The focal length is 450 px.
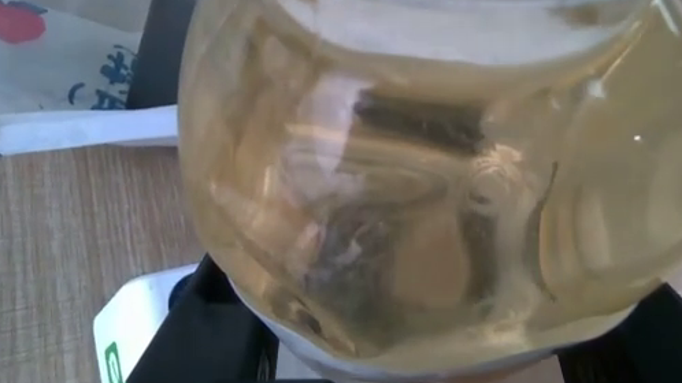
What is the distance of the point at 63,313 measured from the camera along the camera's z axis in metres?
0.18

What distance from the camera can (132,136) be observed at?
17.0 cm

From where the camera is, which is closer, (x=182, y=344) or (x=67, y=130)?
(x=182, y=344)

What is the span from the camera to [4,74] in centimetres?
20.9

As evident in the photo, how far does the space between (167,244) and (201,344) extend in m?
0.16

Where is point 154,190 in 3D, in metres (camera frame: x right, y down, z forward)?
(-0.093, 0.000, 0.229)

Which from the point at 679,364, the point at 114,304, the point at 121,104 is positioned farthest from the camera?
the point at 121,104

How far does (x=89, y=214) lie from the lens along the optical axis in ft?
0.68

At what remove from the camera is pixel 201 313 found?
78mm

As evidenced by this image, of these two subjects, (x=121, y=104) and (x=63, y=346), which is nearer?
(x=63, y=346)

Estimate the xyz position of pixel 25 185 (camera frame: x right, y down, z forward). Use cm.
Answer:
(-13.5, -0.3, 19.8)

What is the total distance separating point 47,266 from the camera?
0.618 ft

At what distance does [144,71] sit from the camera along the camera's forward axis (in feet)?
0.69

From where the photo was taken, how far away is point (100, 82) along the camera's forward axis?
236 millimetres

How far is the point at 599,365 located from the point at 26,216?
0.21 m

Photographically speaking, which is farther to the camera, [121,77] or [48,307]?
[121,77]

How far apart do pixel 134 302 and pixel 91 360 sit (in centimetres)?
5.1

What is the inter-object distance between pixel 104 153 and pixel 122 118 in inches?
2.53

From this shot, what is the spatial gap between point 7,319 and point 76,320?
0.02 meters

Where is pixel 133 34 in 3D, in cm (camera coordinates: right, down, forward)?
(-11.8, -8.9, 25.9)

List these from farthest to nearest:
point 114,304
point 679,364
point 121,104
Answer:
point 121,104, point 114,304, point 679,364

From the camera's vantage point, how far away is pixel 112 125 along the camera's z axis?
6.65 inches

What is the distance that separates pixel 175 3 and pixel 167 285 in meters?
0.11
